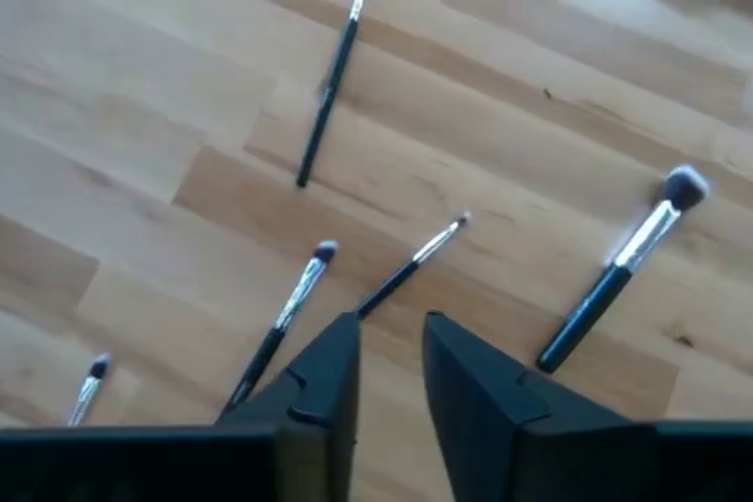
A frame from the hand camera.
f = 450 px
[request] Someone faces the lens and wants the thin brush at (325, 250). Starting from the makeup brush at (685, 187), which way should they reach, their left or right?
[reply] right
[request] If I'm facing the camera, should I look to my left or right of the makeup brush at (685, 187) to find the thin brush at (325, 250)?
[reply] right
